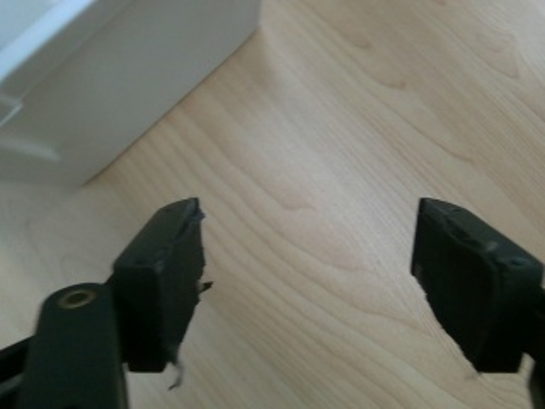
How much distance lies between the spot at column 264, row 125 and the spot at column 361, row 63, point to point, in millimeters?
73 mm

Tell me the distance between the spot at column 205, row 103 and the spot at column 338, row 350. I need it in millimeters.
170 mm

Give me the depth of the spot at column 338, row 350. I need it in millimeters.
223 mm

